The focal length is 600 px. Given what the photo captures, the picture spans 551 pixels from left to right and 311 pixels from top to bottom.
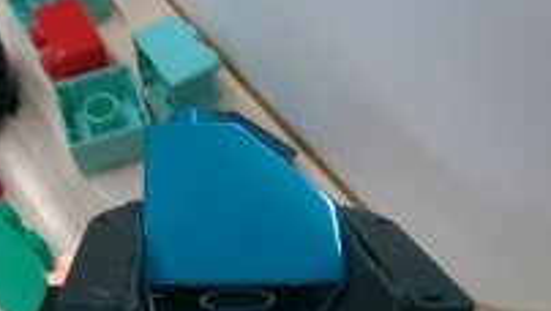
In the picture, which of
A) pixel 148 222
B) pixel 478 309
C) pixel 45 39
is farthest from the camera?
pixel 45 39

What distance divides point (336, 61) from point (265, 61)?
0.142 ft

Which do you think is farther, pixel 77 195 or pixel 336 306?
pixel 77 195

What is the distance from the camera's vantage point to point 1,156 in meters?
0.227

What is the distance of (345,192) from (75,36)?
0.389ft

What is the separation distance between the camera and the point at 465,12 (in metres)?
0.128

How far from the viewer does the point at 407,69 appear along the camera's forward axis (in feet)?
0.498

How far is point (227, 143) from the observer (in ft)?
0.333

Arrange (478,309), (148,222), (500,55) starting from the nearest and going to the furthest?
(148,222) < (500,55) < (478,309)

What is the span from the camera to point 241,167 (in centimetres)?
9.9

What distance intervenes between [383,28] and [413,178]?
46mm

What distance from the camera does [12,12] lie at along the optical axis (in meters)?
0.274

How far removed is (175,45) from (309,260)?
0.496 ft

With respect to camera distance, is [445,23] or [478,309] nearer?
[445,23]

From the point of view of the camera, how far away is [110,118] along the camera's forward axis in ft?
0.712

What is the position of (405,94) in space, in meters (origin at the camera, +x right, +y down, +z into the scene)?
(0.032, -0.015, 0.158)

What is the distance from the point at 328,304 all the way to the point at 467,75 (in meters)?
0.067

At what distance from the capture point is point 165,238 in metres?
0.092

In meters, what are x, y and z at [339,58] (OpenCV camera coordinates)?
(0.017, -0.027, 0.174)

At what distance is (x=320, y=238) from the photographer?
0.305 feet

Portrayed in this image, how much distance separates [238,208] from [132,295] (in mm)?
29

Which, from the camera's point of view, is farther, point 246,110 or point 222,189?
point 246,110

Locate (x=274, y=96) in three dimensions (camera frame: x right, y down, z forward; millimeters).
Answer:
(-1, -21, 222)
